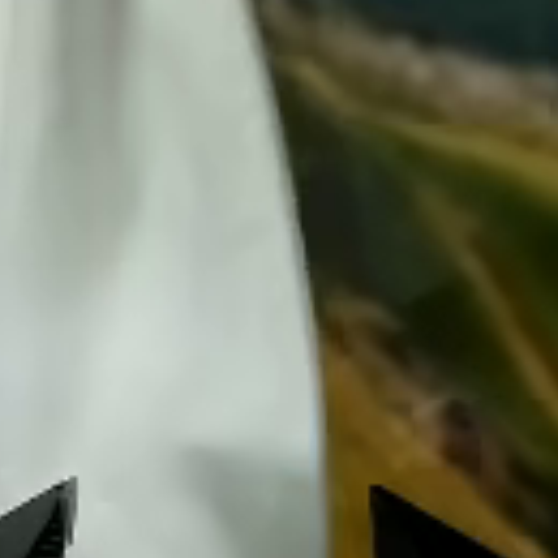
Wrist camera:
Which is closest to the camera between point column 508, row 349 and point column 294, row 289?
point column 508, row 349
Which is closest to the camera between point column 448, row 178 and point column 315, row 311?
point column 448, row 178
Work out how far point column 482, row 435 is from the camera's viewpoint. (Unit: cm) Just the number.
18.8
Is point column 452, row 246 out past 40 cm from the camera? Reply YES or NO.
NO.
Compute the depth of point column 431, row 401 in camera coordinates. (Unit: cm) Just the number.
19.4
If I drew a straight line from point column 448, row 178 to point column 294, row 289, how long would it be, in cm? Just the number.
4.6
